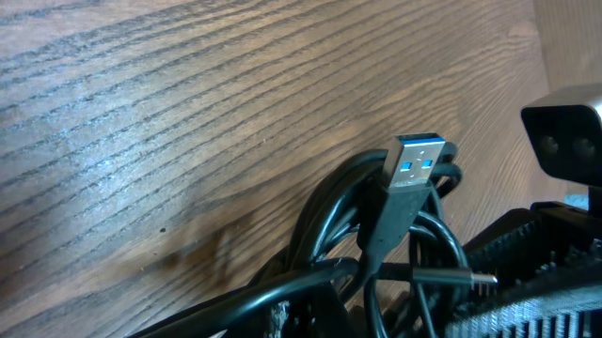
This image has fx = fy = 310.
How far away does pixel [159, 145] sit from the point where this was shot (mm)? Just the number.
131
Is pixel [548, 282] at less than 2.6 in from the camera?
no
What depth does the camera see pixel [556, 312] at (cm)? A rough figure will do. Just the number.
12
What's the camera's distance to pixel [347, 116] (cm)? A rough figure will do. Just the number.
21
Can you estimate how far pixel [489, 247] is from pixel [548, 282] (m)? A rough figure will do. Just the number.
0.04
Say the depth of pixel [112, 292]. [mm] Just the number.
115
